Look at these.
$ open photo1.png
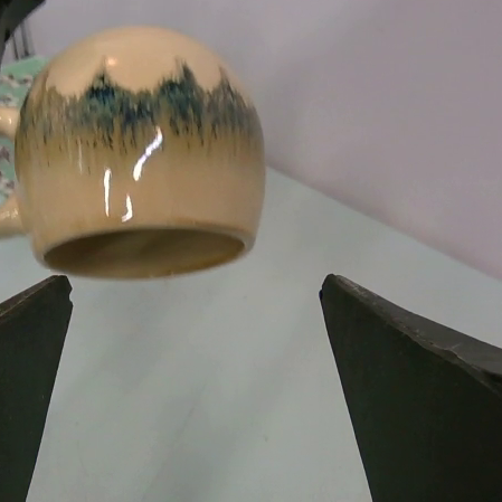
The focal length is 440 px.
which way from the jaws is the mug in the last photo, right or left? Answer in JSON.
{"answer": "left"}

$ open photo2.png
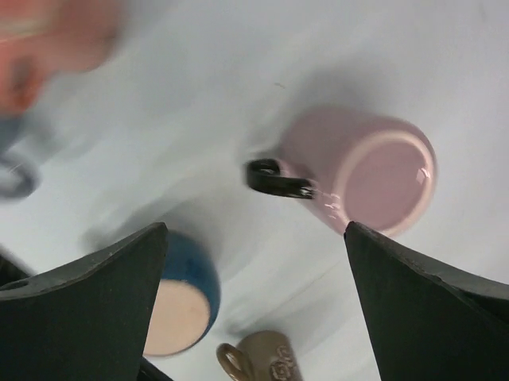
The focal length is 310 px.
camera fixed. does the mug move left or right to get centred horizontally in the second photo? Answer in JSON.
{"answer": "left"}

